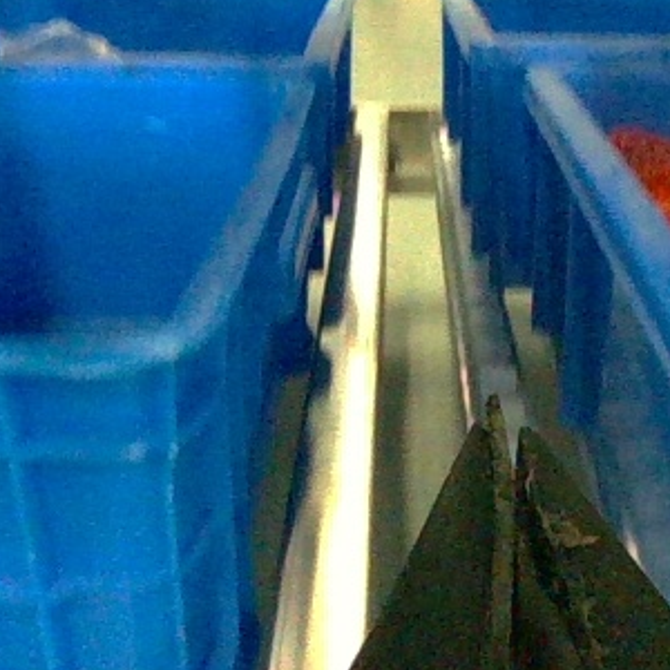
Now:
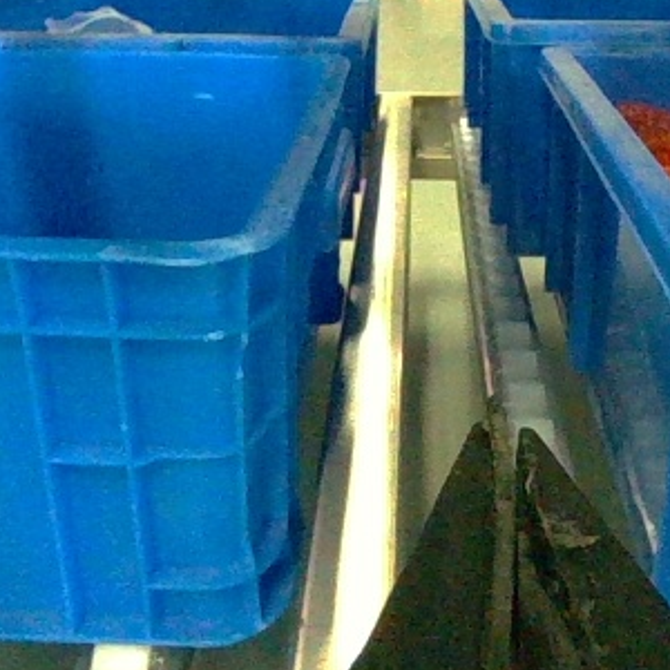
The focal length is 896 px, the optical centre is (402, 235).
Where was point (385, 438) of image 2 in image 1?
[356, 512]
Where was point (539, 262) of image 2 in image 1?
[526, 295]
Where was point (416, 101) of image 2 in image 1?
[393, 115]
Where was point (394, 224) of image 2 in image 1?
[369, 254]
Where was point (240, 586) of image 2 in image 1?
out of view
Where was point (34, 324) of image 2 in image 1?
out of view
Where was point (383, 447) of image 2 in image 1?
[354, 523]
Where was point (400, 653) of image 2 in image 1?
on the gripper
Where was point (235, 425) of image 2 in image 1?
[167, 549]
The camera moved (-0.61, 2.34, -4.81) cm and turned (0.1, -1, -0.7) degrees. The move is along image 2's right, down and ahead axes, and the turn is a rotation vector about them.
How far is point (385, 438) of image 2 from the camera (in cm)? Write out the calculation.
Match in image 1: (356, 512)
Lens distortion: small
With the camera's turn undone = (356, 512) rotated by (-0.1, 1, 0.7) degrees = (368, 513)
Parallax in y = 513 - 438 = 75 px
Pixels from centre = 513 - 235 = 278 px
Depth = (focal length * move down - pixels from centre * move ahead) / parallax = (896 * 2.34 - 278 * (-4.81)) / 75 = (2096.64 - (-1337.18)) / 75 = 3433.82 / 75 = 45.8 cm
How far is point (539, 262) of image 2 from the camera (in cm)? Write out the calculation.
Match in image 1: (526, 295)
Lens distortion: small
With the camera's turn undone = (526, 295) rotated by (-0.1, 1, 0.7) degrees = (541, 298)
Parallax in y = 298 - 262 = 36 px
Pixels from centre = 298 - 235 = 63 px
Depth = (focal length * move down - pixels from centre * move ahead) / parallax = (896 * 2.34 - 63 * (-4.81)) / 36 = (2096.64 - (-303.03)) / 36 = 2399.67 / 36 = 66.7 cm
